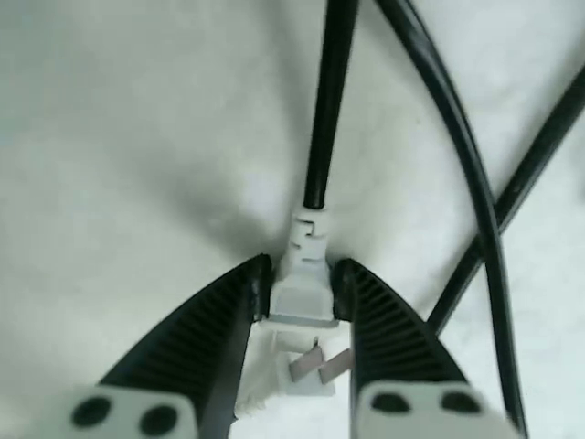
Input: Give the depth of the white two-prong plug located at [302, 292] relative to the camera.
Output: 12.5 centimetres
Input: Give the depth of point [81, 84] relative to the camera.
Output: 10.7 centimetres
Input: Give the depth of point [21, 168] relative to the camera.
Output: 12.2 centimetres
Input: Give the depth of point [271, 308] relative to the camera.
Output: 12.7 centimetres
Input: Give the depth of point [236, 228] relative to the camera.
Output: 12.7 centimetres
